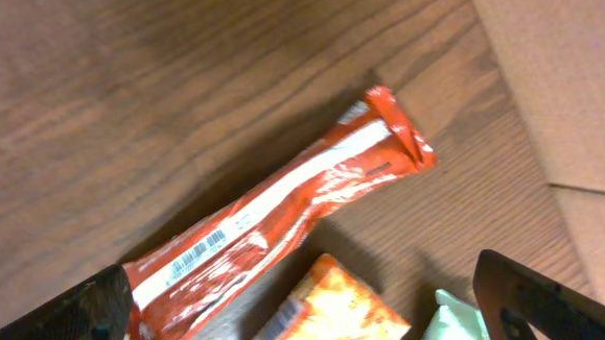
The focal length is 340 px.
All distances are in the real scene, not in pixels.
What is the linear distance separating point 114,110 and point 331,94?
0.110 metres

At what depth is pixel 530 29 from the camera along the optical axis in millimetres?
182

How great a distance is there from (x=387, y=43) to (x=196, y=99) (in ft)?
0.361

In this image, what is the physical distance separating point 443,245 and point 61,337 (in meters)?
0.201

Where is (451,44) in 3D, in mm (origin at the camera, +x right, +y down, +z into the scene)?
(89, -75, 202)

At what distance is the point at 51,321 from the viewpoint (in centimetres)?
6.3

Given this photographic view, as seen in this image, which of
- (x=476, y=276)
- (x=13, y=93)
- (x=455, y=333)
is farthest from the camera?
(x=455, y=333)

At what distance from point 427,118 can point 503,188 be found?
72mm

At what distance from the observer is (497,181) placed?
0.719 feet

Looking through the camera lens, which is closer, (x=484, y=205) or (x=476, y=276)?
(x=476, y=276)

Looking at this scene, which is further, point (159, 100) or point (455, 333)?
point (455, 333)

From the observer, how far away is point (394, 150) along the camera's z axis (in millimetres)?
176

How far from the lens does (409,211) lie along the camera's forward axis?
205 mm

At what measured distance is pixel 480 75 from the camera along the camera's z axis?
209 mm

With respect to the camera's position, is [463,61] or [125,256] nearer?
[125,256]

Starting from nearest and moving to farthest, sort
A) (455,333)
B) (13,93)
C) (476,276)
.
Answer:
(476,276) < (13,93) < (455,333)

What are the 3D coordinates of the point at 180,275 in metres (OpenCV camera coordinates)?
(-0.057, 0.050, 0.158)

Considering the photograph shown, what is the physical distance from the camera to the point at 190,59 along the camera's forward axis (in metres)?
0.166

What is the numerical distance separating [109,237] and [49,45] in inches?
3.69

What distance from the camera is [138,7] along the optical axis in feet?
0.519

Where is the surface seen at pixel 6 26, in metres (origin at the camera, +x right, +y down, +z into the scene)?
(-0.133, -0.065, 0.146)

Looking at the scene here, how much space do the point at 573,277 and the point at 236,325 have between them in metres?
0.233

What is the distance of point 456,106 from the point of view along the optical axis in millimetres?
207
